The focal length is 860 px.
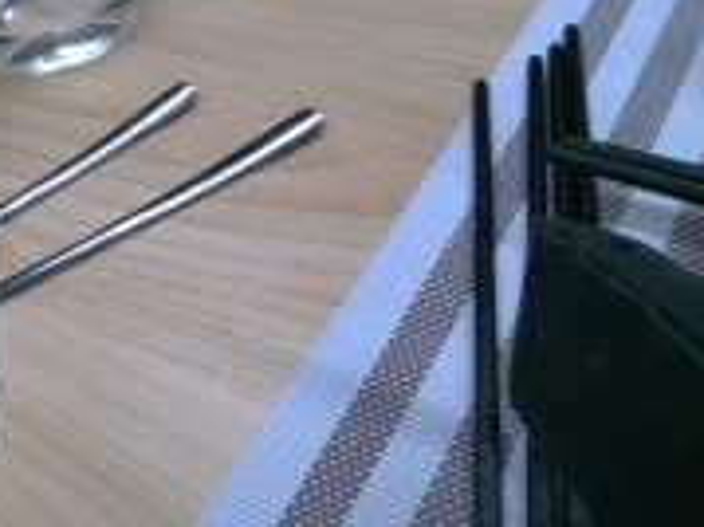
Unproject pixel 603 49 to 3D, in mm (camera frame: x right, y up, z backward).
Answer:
(73, 64, -273)

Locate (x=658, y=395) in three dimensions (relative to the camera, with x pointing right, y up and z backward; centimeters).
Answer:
(2.6, -1.1, -8.2)

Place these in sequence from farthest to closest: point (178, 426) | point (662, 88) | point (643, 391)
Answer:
point (662, 88) > point (178, 426) > point (643, 391)

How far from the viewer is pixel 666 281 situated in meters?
0.089

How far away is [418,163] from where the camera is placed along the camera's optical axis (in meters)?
0.244

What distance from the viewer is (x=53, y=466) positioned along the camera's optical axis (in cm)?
18.4

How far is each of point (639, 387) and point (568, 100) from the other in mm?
182

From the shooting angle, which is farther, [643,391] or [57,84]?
[57,84]

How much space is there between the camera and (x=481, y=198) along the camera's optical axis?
22.9 centimetres

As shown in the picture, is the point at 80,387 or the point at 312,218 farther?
the point at 312,218

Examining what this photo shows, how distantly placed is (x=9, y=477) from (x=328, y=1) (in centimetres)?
19.6

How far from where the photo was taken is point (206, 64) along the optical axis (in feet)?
0.922

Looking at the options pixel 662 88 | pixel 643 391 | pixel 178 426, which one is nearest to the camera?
pixel 643 391

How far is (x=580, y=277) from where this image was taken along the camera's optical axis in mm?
93

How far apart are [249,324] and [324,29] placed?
125mm

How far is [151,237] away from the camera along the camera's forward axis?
230mm

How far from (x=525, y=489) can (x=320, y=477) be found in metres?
0.040

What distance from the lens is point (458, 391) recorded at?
0.195 metres

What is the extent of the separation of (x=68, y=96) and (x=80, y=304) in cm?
9.3

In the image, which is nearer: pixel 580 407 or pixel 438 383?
pixel 580 407

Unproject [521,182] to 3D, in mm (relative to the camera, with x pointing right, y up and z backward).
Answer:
(43, 21, -237)

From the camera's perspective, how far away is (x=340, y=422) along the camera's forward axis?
19.1 centimetres
